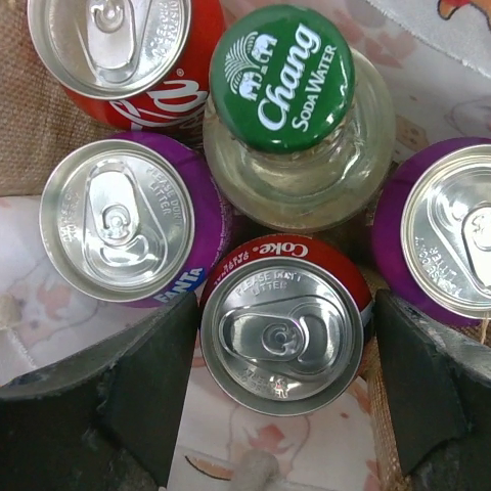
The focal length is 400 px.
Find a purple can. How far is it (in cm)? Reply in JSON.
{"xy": [137, 215], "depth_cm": 12.8}
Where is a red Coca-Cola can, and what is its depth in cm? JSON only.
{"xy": [128, 58], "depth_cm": 12.3}
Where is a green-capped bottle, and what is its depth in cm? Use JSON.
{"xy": [299, 130], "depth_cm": 7.0}
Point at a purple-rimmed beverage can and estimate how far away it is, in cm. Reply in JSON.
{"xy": [474, 232], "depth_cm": 12.1}
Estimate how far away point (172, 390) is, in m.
0.113
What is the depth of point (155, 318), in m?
0.112
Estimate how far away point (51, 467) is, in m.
0.060
